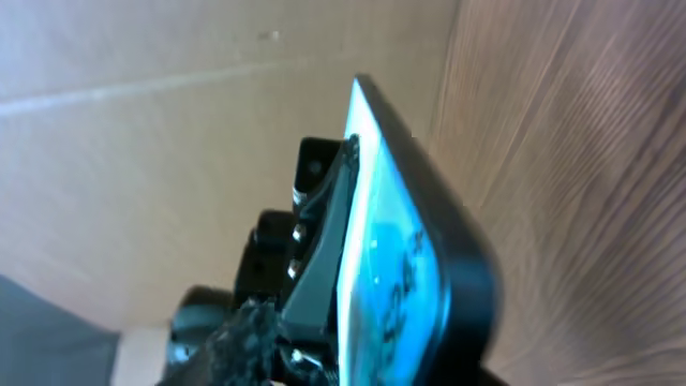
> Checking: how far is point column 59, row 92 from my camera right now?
~0.38m
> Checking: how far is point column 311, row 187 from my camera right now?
~0.22m
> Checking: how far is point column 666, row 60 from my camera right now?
~0.22m
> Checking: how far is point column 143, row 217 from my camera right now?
~0.56m
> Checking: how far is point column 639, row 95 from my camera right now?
~0.24m
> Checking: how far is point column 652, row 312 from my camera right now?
~0.27m
